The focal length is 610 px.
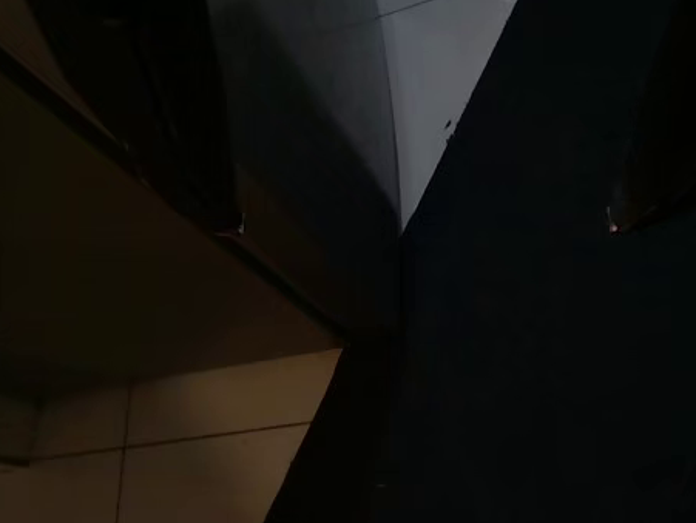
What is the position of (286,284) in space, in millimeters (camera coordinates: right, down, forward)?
(-59, 23, 594)

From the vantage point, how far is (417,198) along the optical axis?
34.64 inches

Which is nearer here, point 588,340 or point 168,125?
point 168,125

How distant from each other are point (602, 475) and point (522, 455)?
84 mm

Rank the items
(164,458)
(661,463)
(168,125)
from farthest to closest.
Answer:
1. (164,458)
2. (661,463)
3. (168,125)

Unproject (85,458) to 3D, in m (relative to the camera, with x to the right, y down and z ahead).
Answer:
(-0.380, 0.287, 0.886)

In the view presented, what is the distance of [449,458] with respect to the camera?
2.212 feet

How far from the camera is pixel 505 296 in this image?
2.319 feet

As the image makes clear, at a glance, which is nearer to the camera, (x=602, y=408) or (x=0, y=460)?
(x=602, y=408)

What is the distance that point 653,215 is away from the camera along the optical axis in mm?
100

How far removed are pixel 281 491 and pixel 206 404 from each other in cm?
17.7

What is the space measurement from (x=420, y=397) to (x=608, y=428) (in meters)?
0.213

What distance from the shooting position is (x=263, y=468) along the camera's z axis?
30.46 inches

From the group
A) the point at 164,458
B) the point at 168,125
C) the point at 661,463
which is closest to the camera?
the point at 168,125

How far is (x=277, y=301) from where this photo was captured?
2.067 feet

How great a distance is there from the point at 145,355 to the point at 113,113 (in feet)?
2.461

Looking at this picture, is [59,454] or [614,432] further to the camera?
[59,454]

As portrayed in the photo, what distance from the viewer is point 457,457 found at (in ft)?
2.197

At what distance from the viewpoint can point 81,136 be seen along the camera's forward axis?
13.55 inches

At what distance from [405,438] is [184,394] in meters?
0.337

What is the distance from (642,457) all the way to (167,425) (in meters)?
0.610

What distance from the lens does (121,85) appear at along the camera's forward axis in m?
0.076

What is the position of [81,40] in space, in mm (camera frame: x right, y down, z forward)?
(-30, -25, 72)
